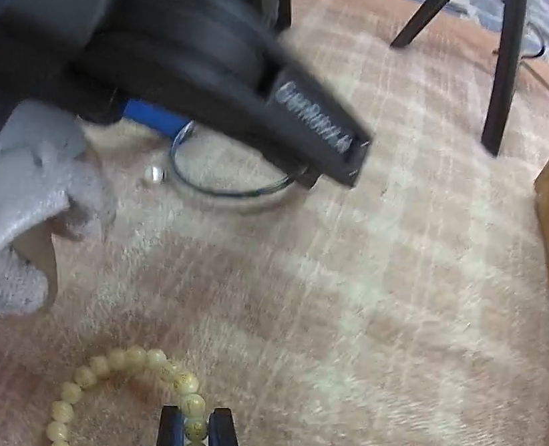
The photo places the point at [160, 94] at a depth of 77 mm.
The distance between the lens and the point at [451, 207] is 204 mm.
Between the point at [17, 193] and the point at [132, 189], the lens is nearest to the point at [17, 193].
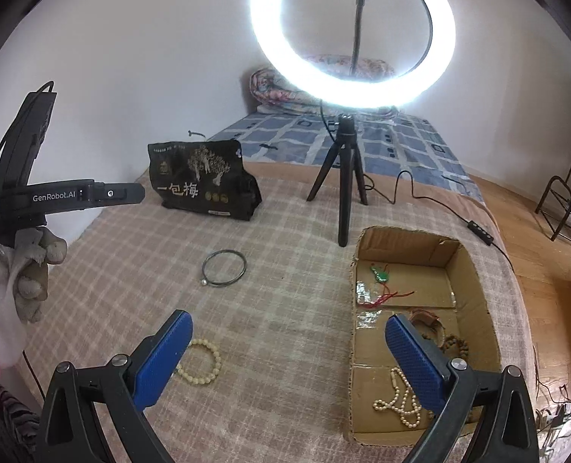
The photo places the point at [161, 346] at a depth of 74 mm.
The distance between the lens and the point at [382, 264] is 321 mm.
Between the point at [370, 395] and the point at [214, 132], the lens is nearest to the point at [370, 395].
